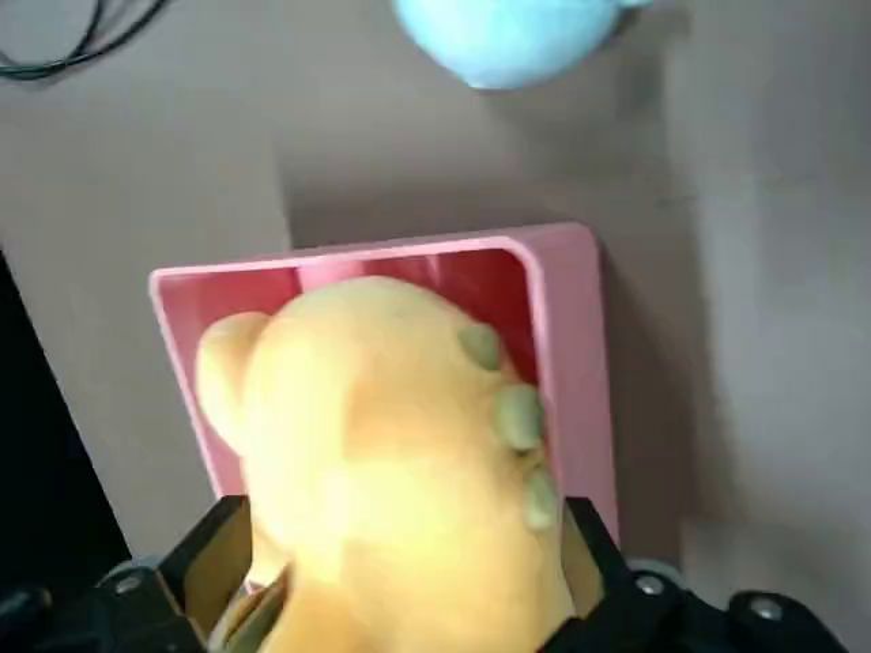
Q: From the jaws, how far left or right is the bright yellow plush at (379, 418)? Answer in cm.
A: It comes to 1.1 cm left.
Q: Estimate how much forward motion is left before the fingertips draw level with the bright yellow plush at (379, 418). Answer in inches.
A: I'd say 0.8 in.
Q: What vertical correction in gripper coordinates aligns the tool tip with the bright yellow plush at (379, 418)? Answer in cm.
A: Shift 2.1 cm up.
